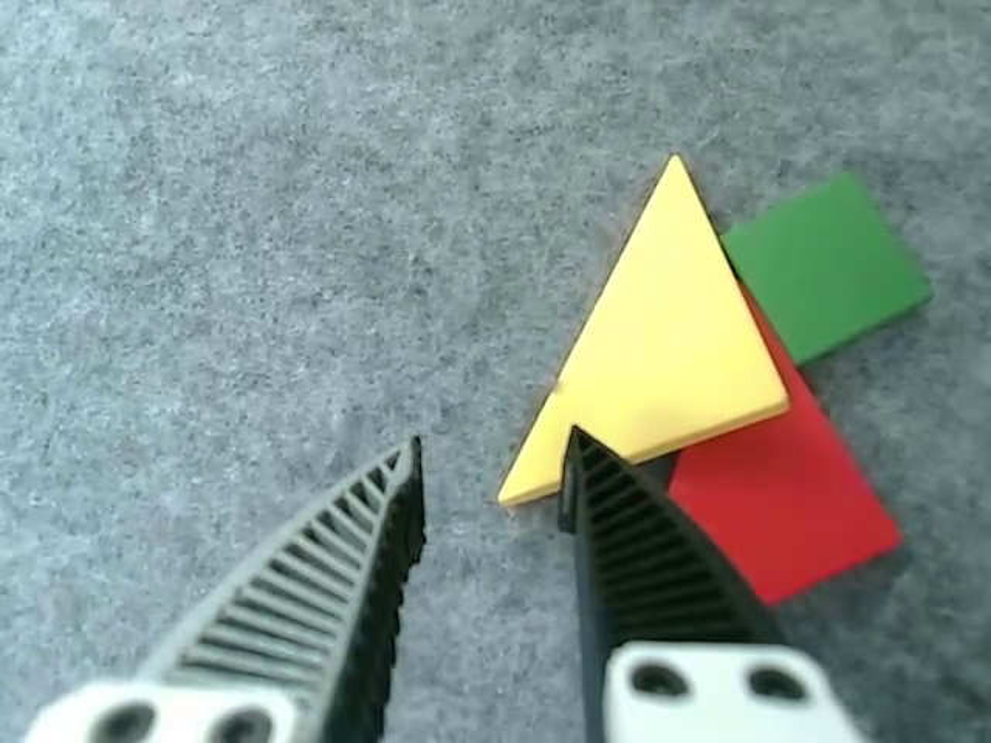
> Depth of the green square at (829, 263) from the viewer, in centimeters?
About 16.2 centimeters.
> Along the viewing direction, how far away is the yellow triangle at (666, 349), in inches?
About 6.2 inches.
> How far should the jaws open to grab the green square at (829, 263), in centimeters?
About 3.4 centimeters.
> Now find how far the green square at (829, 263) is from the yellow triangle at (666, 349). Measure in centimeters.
About 4.3 centimeters.
